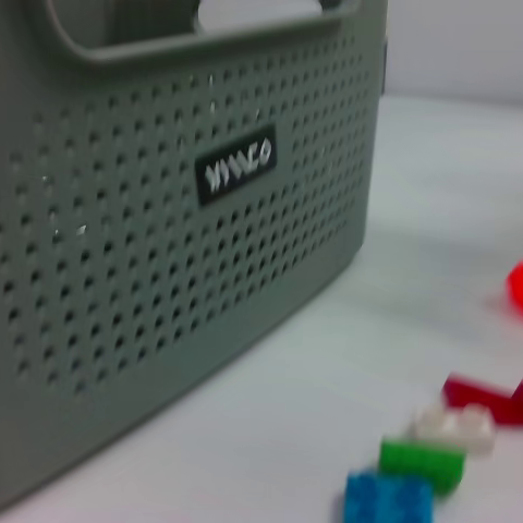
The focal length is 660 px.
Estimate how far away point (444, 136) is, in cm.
73.2
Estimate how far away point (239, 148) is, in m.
0.296
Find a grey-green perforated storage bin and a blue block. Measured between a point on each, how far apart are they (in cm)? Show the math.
Grey-green perforated storage bin: pixel (84, 271), depth: about 24.5 cm
Blue block: pixel (377, 498), depth: about 24.4 cm
Difference in the image plane: about 13.6 cm
Depth difference = 24.5 - 24.4 = 0.1 cm
Straight-line distance = sqrt(difference in the image plane^2 + depth difference^2) = sqrt(13.6^2 + 0.1^2) = 13.6 cm
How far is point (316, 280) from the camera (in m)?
0.393
